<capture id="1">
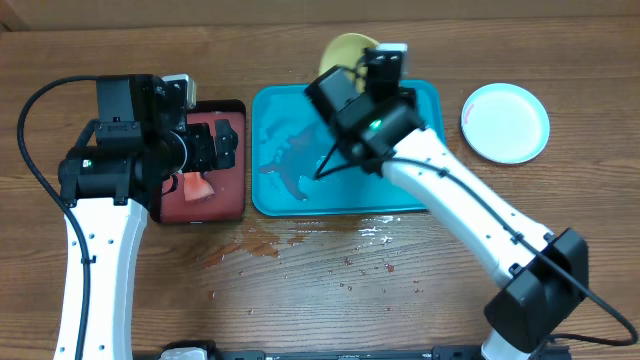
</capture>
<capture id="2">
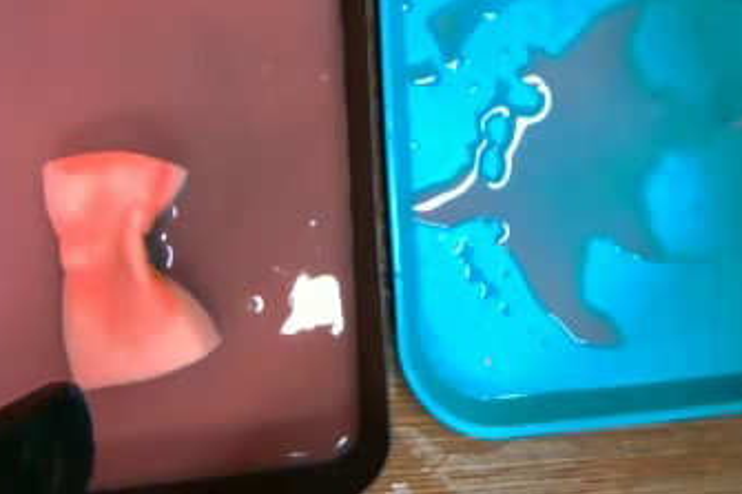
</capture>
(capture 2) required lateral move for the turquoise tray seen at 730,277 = Right
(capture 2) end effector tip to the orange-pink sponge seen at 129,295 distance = 0.225 m
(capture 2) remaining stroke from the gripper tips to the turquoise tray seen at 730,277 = 0.242 m
